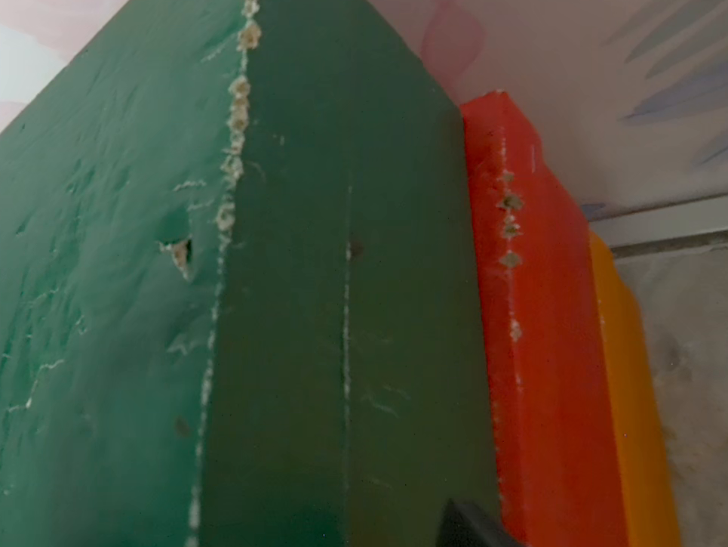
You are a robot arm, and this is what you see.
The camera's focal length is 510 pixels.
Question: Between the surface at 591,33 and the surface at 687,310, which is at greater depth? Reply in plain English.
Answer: Of the surface at 591,33 and the surface at 687,310, the one sitting further away is the surface at 687,310.

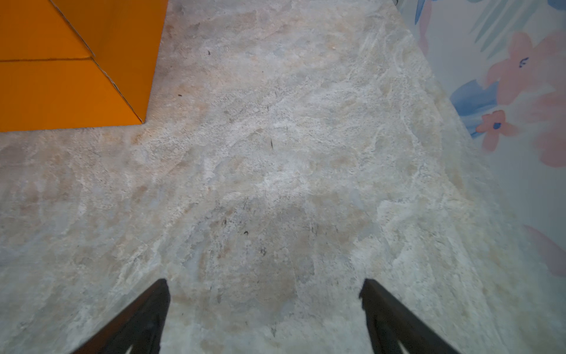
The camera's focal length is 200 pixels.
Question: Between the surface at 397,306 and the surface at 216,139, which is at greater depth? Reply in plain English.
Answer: Of the surface at 397,306 and the surface at 216,139, the one sitting further away is the surface at 216,139.

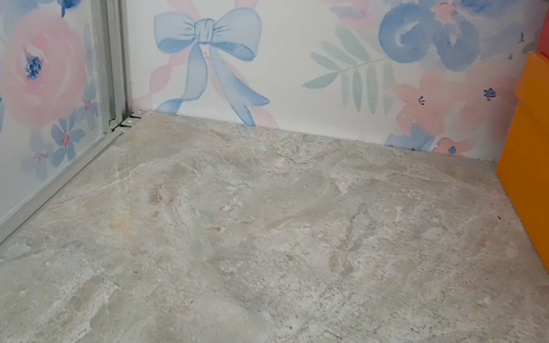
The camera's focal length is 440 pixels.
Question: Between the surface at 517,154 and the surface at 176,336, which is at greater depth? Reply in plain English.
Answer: Of the surface at 517,154 and the surface at 176,336, the one sitting further away is the surface at 517,154.

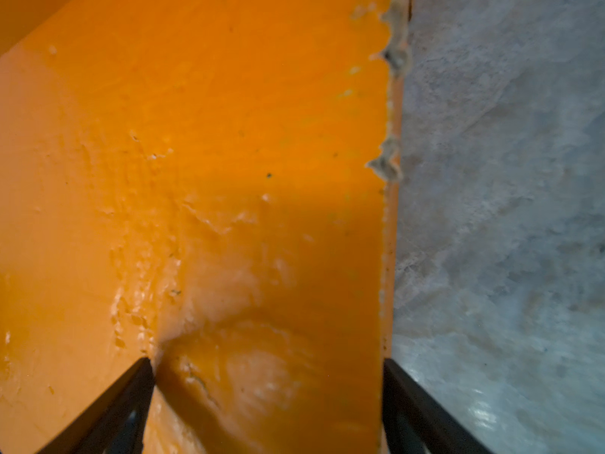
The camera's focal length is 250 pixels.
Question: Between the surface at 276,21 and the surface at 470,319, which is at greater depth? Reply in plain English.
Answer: Of the surface at 276,21 and the surface at 470,319, the one sitting further away is the surface at 470,319.

